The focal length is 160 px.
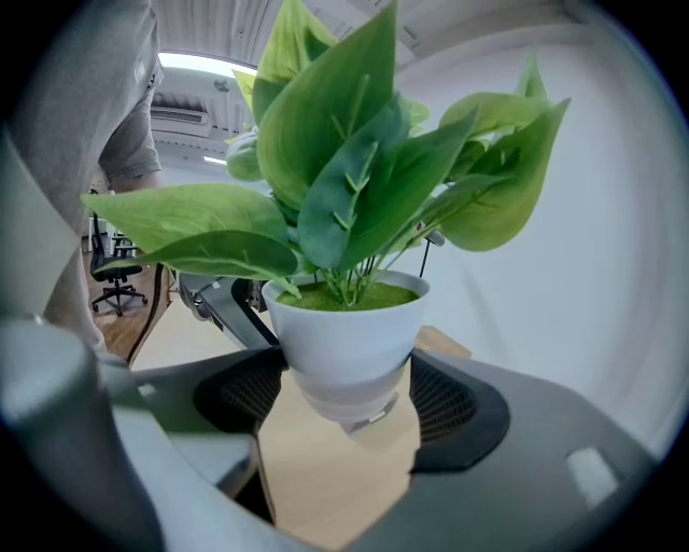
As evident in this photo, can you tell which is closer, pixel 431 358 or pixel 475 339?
pixel 431 358

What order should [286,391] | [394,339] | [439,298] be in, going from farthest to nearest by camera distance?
[439,298] → [286,391] → [394,339]

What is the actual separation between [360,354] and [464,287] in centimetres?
70.1

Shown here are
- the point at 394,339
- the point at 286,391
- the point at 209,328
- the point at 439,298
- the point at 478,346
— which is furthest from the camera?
the point at 439,298

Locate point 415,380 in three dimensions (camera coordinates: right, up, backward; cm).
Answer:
(3.7, -5.6, -7.4)

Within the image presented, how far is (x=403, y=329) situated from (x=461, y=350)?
59.2 cm

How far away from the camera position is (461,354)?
441mm

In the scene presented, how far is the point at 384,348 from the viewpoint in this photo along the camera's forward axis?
0.205 feet

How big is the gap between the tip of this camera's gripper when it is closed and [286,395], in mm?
293

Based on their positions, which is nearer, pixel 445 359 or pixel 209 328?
pixel 445 359

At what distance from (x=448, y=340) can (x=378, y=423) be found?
0.413 metres

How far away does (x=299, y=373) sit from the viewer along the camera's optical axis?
7.3 cm

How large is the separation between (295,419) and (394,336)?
0.319 m

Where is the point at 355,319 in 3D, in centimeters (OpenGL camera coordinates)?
(0.3, -1.6, -5.4)

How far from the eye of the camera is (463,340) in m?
0.542

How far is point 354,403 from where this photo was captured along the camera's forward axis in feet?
0.237

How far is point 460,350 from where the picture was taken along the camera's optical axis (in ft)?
1.492

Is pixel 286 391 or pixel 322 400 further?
pixel 286 391

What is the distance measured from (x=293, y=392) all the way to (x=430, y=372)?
34.7 centimetres

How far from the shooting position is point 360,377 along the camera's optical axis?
6.5 centimetres

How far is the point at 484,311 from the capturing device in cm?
49.5

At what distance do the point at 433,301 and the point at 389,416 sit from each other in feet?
1.744

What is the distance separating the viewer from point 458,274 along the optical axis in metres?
0.603

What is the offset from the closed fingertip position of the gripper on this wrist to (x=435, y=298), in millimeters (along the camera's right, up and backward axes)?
(407, -57, -564)

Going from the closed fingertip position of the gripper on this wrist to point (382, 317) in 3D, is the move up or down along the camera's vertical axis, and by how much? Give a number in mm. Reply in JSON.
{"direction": "up", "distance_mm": 37}

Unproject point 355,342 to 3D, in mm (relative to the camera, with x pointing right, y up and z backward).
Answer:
(4, -25, -58)

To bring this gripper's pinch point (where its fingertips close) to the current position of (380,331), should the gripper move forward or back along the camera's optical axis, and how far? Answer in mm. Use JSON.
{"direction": "back", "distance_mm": 49}
